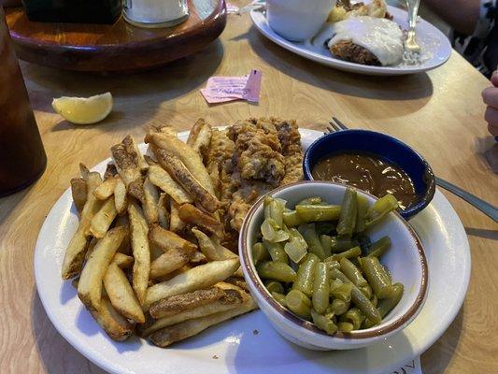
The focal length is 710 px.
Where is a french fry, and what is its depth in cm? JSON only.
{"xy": [197, 324], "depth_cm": 46.0}
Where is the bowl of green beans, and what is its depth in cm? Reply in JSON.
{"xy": [333, 264], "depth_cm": 44.3}
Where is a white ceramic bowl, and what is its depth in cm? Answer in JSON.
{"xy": [394, 260], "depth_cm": 46.2}
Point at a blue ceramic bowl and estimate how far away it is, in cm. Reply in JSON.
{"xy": [380, 151], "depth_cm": 57.4}
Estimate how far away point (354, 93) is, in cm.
77.2
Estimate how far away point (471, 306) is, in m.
0.521
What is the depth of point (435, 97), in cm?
77.7
